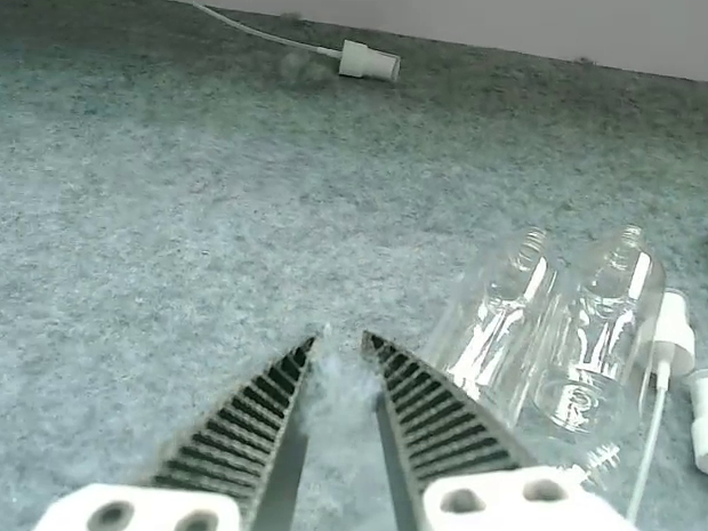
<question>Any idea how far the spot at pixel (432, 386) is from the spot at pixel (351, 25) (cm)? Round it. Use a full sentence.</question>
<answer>The actual distance between the spot at pixel (432, 386) and the spot at pixel (351, 25) is close to 38 cm.</answer>
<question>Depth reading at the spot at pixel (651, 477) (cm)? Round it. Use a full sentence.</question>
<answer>The spot at pixel (651, 477) lies at roughly 20 cm from the camera.</answer>
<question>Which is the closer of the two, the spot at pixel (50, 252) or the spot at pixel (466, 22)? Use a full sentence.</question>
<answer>Of the spot at pixel (50, 252) and the spot at pixel (466, 22), nearest the camera position is the spot at pixel (50, 252).</answer>
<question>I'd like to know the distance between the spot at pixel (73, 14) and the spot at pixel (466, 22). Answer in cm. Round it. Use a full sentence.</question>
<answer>The vector from the spot at pixel (73, 14) to the spot at pixel (466, 22) has a length of 29 cm.</answer>
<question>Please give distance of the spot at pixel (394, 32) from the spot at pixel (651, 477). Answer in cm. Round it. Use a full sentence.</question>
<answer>From the spot at pixel (394, 32) to the spot at pixel (651, 477) it is 36 cm.</answer>
